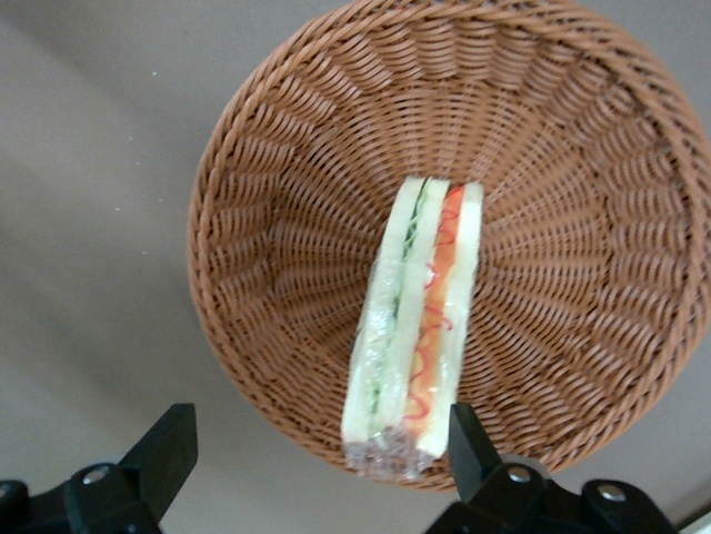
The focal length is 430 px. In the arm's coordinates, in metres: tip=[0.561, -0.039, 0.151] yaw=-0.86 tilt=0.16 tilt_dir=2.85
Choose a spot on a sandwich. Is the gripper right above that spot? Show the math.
Sandwich: pixel (414, 334)
Going straight down, the gripper lands at: (349, 347)
Offset right in the image ≈ 0.033 m
Offset up in the image ≈ 0.009 m
Image right, in the arm's axes = (cos(yaw), sin(yaw)) = (cos(-0.86), sin(-0.86)) = (0.652, -0.758)
Image up, in the arm's axes = (-sin(yaw), cos(yaw)) = (0.758, 0.652)
Move = offset right * image right + offset up * image up = 0.033 * (0.652, -0.758) + 0.009 * (0.758, 0.652) = (0.028, -0.019) m
Target = tip + move = (0.561, -0.039) + (0.028, -0.019) = (0.589, -0.058) m
Distance to move = sqrt(0.028^2 + (-0.019)^2) = 0.034 m
Lined up (within 0.02 m)? 0.034 >= 0.02, so no
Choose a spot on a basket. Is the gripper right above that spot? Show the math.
Basket: pixel (268, 199)
Going straight down, the gripper lands at: (349, 347)
Offset right in the image ≈ -0.066 m
Offset up in the image ≈ 0.067 m
Image right, in the arm's axes = (cos(yaw), sin(yaw)) = (cos(-0.86), sin(-0.86)) = (0.652, -0.758)
Image up, in the arm's axes = (-sin(yaw), cos(yaw)) = (0.758, 0.652)
Move = offset right * image right + offset up * image up = -0.066 * (0.652, -0.758) + 0.067 * (0.758, 0.652) = (0.008, 0.094) m
Target = tip + move = (0.561, -0.039) + (0.008, 0.094) = (0.569, 0.055) m
Distance to move = sqrt(0.008^2 + 0.094^2) = 0.094 m
Lined up (within 0.02 m)? 0.094 >= 0.02, so no
